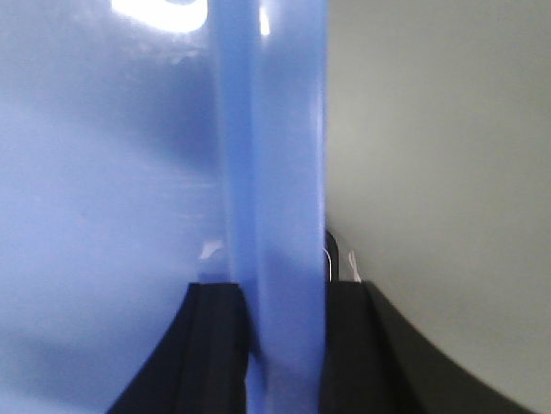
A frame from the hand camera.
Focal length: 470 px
depth from camera for the surface at column 284, row 351
Measure in cm. Use a full sentence.

The depth of the surface at column 284, row 351 is 10.2cm.

Tell me how far it is between the surface at column 139, row 237 and the surface at column 269, row 210. Measure in cm. Use a full sentence.

A straight line from the surface at column 139, row 237 to the surface at column 269, row 210 would be 4.9cm long.

What's the depth of the surface at column 293, row 48 in this frame, in cm? Use a full sentence.

The range from the camera to the surface at column 293, row 48 is 9.3cm.

hey which is further back, the surface at column 139, row 237 or the surface at column 431, row 249
Use a full sentence.

Comparing the surface at column 431, row 249 and the surface at column 139, row 237, the more distant object is the surface at column 431, row 249.

How far is the surface at column 269, row 210 from where the picture was taken, in cm? Use a full sentence.

From where the picture was taken, the surface at column 269, row 210 is about 10.3cm away.

The surface at column 97, row 65 nearer to the lens than the surface at column 217, row 385?

no

distance the surface at column 217, row 385 and the surface at column 284, row 351
Measure in cm. Use a full sentence.

In the real scene, the surface at column 217, row 385 and the surface at column 284, row 351 are separated by 2.2cm, point to point.

